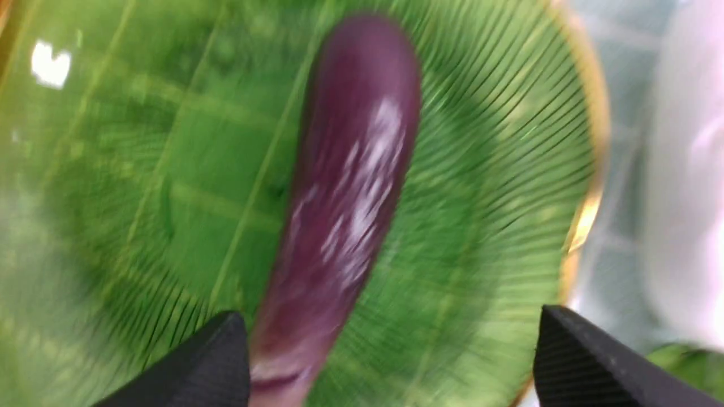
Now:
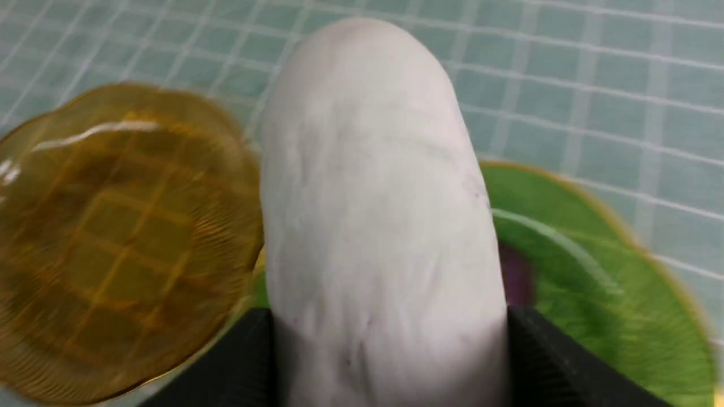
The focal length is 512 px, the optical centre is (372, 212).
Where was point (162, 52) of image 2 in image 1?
out of view
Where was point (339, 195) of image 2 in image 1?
moved
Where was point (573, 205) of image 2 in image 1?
out of view
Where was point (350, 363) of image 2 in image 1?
moved
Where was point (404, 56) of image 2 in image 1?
out of view
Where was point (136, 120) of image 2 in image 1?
out of view
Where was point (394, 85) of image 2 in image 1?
out of view
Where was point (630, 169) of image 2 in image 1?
out of view
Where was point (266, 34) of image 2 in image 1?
out of view
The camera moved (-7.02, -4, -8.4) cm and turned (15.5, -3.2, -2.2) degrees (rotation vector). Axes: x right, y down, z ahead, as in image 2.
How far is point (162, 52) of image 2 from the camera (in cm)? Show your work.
Match in image 1: out of view, so can't triangulate
Estimated depth ~ 48.0 cm
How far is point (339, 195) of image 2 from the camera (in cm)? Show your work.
Match in image 1: it moved, so can't triangulate
Estimated depth ~ 10.0 cm
